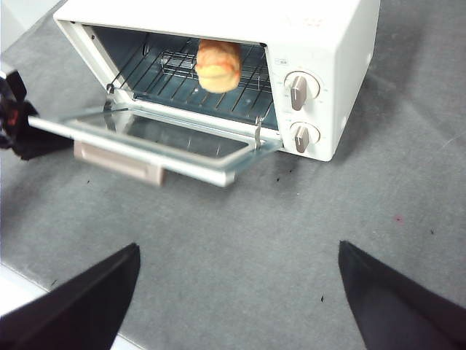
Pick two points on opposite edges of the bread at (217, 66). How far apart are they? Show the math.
Physical size: about 5.3 cm
Edges: (196, 64), (240, 69)
Size in the image = sqrt((240 - 196)^2 + (69 - 64)^2) = 44 px
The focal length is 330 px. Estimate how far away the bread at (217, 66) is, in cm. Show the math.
Distance from the camera = focal length * physical size / size in the image = 330 * 5.3 / 44 = 39.8 cm
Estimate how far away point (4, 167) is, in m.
0.590
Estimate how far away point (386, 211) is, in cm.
40.2
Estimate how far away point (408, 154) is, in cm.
43.5
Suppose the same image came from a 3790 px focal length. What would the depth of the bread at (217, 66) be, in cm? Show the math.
Distance from the camera = focal length * physical size / size in the image = 3790 * 5.3 / 44 = 456.5 cm
